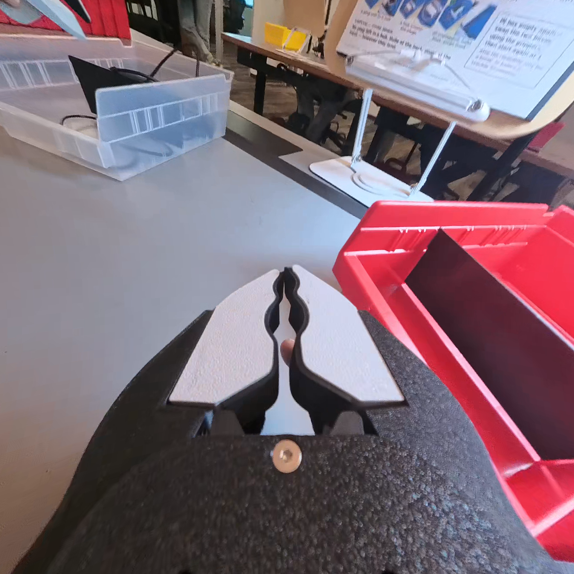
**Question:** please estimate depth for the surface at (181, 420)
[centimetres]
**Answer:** 6.0 cm

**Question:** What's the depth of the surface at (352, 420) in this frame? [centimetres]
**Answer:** 5.9 cm

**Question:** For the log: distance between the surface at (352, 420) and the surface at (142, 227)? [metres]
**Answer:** 0.300 m

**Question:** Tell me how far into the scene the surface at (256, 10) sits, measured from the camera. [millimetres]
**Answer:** 3813 mm

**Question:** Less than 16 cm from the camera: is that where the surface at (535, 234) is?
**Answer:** no

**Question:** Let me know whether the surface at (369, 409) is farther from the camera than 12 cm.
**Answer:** no

